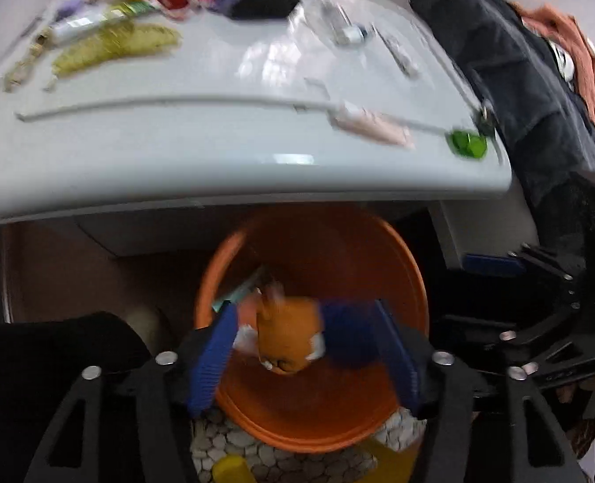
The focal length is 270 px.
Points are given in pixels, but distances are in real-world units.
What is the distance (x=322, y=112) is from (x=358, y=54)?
0.437ft

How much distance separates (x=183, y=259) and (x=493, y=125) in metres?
0.565

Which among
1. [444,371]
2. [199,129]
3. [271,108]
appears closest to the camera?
[444,371]

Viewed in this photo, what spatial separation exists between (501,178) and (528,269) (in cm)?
17.2

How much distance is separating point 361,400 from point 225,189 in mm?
255

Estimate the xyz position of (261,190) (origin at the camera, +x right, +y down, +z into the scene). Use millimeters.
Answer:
(-22, -31, 162)

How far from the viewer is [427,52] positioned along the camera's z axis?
34.2 cm

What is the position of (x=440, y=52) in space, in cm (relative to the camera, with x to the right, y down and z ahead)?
(25.6, -34.4, 35.6)

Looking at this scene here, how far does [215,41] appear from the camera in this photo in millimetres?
184

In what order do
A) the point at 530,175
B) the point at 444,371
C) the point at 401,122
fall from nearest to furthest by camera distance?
the point at 444,371, the point at 401,122, the point at 530,175

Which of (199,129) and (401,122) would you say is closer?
(199,129)

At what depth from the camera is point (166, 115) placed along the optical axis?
14.8cm

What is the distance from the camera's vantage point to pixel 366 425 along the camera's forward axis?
21.8 cm

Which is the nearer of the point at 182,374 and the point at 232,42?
the point at 182,374

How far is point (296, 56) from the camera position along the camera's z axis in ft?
0.686

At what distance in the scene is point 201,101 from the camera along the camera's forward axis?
160 millimetres

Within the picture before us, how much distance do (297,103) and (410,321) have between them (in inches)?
9.72

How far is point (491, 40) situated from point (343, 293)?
0.530 metres

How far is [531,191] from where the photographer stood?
0.316 metres

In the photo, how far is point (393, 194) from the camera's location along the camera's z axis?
21.1cm

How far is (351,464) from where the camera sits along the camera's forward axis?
0.413m

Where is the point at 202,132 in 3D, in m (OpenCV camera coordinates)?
(-0.059, -0.068, 0.153)

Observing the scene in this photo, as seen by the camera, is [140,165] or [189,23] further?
[189,23]
